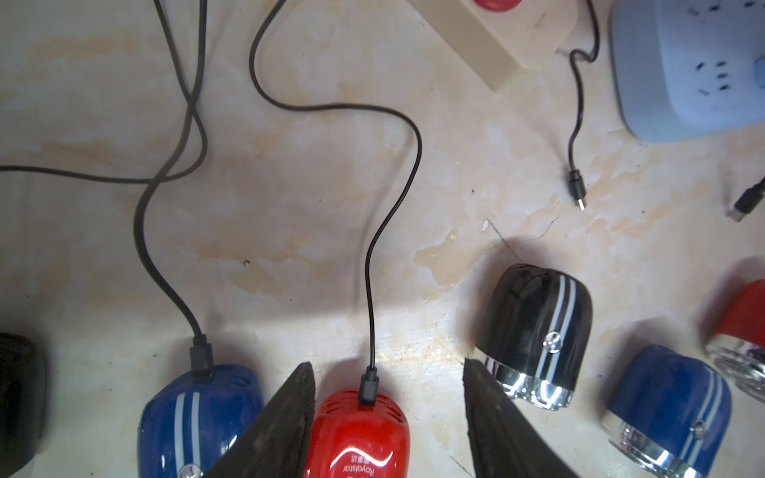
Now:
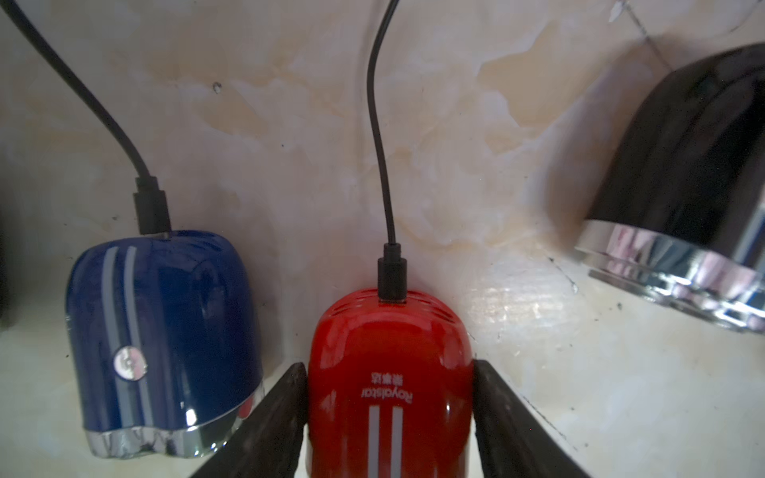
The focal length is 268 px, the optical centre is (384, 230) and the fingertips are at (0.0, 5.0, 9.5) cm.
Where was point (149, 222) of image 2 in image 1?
[202, 369]
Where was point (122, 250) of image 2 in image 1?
[188, 395]
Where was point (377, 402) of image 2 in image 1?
[352, 474]
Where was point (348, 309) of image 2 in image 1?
[335, 408]
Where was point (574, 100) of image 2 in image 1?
[468, 271]
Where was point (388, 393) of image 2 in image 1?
[360, 469]
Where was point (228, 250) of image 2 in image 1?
[253, 379]
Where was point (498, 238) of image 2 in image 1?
[430, 352]
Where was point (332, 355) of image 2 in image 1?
[323, 446]
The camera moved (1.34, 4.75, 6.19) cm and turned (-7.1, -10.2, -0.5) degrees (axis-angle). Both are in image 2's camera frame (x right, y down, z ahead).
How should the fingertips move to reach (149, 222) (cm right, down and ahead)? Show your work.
Same point in image 1: (202, 369)
Lens distortion: small
Without the rotation = (202, 369) rotated by (7.1, 10.2, 0.5) degrees = (271, 318)
Shift in x = 271 - 149 = 122 px
Pixels from centre = 271 - 384 = -113 px
Depth = (focal length * move right - pixels from centre * move ahead) / shift = (268 * 1.34 - (-113) * 6.19) / 122 = (359.12 - (-699.47)) / 122 = 1058.59 / 122 = 8.7 cm
Right of the camera = (x - centre x) * depth / focal length = (149 - 384) * 8.7 / 268 = -7.6 cm
Down from the camera = (y - centre y) * depth / focal length = (222 - 230) * 8.7 / 268 = -0.3 cm
Offset = (right, down, depth) - fingertips = (-7.6, -0.3, 8.7) - (0.0, 5.0, 9.5) = (-7.6, -5.3, -0.8) cm
If I closed now, would that point be between the fingertips? no
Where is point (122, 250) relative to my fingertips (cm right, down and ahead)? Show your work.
Same point in image 1: (188, 395)
Lens distortion: small
Without the rotation = (188, 395) rotated by (7.1, 10.2, 0.5) degrees = (261, 338)
Shift in x = 261 - 122 = 139 px
Pixels from centre = 261 - 384 = -123 px
Depth = (focal length * move right - pixels from centre * move ahead) / shift = (268 * 1.34 - (-123) * 6.19) / 139 = (359.12 - (-761.37)) / 139 = 1120.49 / 139 = 8.1 cm
Right of the camera = (x - centre x) * depth / focal length = (122 - 384) * 8.1 / 268 = -7.9 cm
Down from the camera = (y - centre y) * depth / focal length = (250 - 230) * 8.1 / 268 = 0.6 cm
Offset = (right, down, depth) - fingertips = (-7.9, 0.6, 8.1) - (0.0, 5.0, 9.5) = (-7.9, -4.4, -1.4) cm
If I closed now, would that point be between the fingertips? no
